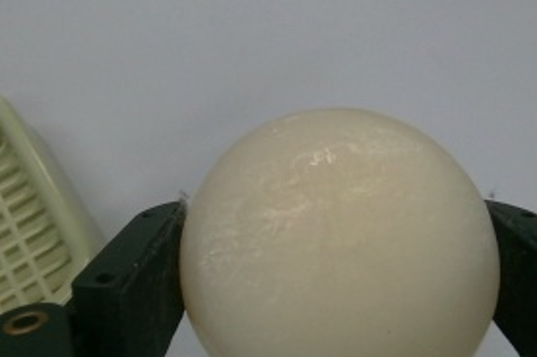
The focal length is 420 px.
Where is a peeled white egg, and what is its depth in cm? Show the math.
Pixel: (340, 249)
Edge pixels: (181, 265), (497, 265)
Size in the image = 497 - 181 = 316 px
Actual size: about 6.2 cm
Depth = focal length * actual size / size in the image = 420 * 6.2 / 316 = 8.2 cm
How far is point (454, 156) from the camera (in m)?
0.215
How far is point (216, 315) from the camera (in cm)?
7.7
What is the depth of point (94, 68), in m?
0.241
